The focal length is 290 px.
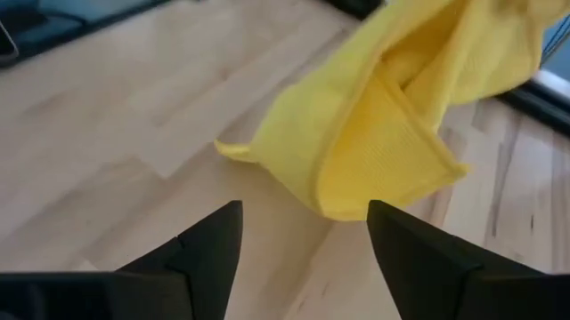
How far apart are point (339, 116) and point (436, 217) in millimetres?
223

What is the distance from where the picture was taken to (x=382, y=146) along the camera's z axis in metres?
0.152

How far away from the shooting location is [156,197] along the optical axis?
23.4cm

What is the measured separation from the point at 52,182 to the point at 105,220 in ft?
0.176

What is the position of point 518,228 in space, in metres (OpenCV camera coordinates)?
(0.251, 0.070, 0.303)

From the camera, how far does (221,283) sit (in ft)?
0.261

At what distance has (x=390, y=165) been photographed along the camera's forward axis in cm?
15.4

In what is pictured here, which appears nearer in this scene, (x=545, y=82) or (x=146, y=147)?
(x=146, y=147)

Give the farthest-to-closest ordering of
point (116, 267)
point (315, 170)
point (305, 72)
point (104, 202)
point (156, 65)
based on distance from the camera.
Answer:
point (305, 72) > point (156, 65) > point (104, 202) > point (116, 267) > point (315, 170)

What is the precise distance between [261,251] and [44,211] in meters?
0.162

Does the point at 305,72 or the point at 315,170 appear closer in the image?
the point at 315,170

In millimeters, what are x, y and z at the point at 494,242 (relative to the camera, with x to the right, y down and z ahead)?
(213, 80, 286)

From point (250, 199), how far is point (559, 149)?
1.444ft

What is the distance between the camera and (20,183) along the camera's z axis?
216mm

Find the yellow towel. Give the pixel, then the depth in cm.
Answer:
[392,133], 15.0 cm

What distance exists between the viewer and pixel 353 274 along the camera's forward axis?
23.6 centimetres

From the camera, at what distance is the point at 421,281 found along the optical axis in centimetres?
7.4

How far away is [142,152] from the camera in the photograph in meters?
0.254
